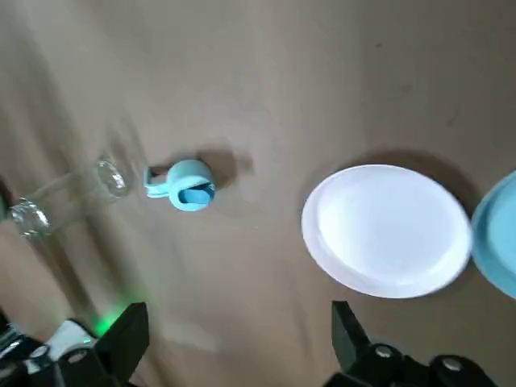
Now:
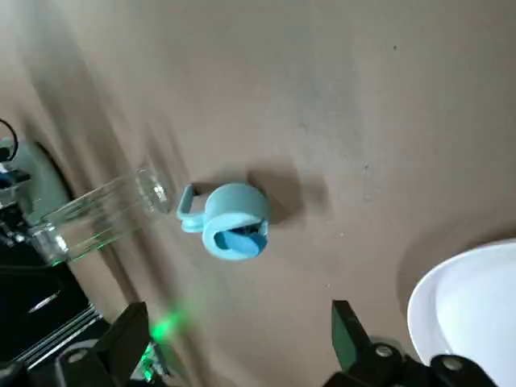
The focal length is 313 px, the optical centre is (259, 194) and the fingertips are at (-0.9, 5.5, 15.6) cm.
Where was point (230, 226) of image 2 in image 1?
[189, 185]
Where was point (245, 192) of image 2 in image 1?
[197, 163]
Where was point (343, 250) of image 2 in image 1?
[264, 198]
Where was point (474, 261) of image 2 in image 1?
[342, 180]
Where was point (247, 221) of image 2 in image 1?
[201, 181]
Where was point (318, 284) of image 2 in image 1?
[249, 226]
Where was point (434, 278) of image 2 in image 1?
[316, 194]
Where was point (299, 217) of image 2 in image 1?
[234, 181]
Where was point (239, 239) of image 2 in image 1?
[196, 192]
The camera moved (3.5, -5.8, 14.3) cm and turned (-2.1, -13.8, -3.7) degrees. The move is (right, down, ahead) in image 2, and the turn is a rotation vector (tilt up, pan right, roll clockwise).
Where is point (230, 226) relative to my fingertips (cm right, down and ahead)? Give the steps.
In image 1: (189, 185)
Lens distortion: small
Without the rotation = (189, 185) rotated by (2.1, 13.8, 3.7) degrees = (266, 172)
Shift in y = 172 - 226 = -54 px
Pixels from centre = 172 - 194 = -22 px
Depth = (focal length * move down - pixels from centre * move ahead) / shift = (313 * (-5.8) - (-22) * 14.3) / (-54) = (-1815.4 - (-314.6)) / (-54) = -1500.8 / (-54) = 27.8 cm
Right of the camera = (x - centre x) * depth / focal length = (230 - 259) * 27.8 / 313 = -2.6 cm
Down from the camera = (y - centre y) * depth / focal length = (226 - 194) * 27.8 / 313 = 2.8 cm
From the fingertips = (right, down, depth) - fingertips = (-2.6, 2.8, 27.8) - (-0.9, 5.5, 15.6) = (-1.7, -2.7, 12.2) cm
If I closed now, would that point be between the fingertips? no
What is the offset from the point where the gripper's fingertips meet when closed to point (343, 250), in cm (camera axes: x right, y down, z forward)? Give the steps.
In image 1: (264, 198)
Lens distortion: small
Without the rotation = (264, 198) rotated by (2.1, 13.8, 3.7) degrees = (341, 189)
Shift in y = 189 - 250 = -61 px
Pixels from centre = 189 - 194 = -5 px
Depth = (focal length * move down - pixels from centre * move ahead) / shift = (313 * (-5.8) - (-5) * 14.3) / (-61) = (-1815.4 - (-71.5)) / (-61) = -1743.9 / (-61) = 28.6 cm
Right of the camera = (x - centre x) * depth / focal length = (343 - 259) * 28.6 / 313 = 7.7 cm
Down from the camera = (y - centre y) * depth / focal length = (250 - 194) * 28.6 / 313 = 5.1 cm
From the fingertips = (right, down, depth) - fingertips = (7.7, 5.1, 28.6) - (-0.9, 5.5, 15.6) = (8.6, -0.4, 13.0) cm
If I closed now, would that point be between the fingertips? no
